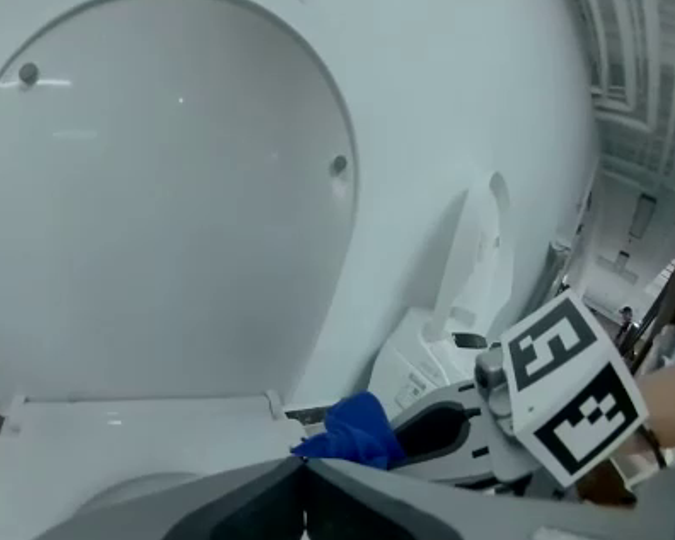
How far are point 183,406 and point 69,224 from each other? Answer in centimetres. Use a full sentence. The estimated distance from point 69,224 to point 183,406 is 21 centimetres.
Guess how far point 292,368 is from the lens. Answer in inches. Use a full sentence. The camera is separated from point 292,368 by 12 inches.
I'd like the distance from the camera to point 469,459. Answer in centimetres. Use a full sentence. Along the camera's viewing axis, point 469,459 is 14 centimetres out.
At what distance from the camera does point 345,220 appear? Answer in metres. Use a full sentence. Point 345,220 is at a depth of 0.29 metres.
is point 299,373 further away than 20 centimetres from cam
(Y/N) Y
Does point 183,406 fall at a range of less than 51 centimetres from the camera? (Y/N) Y
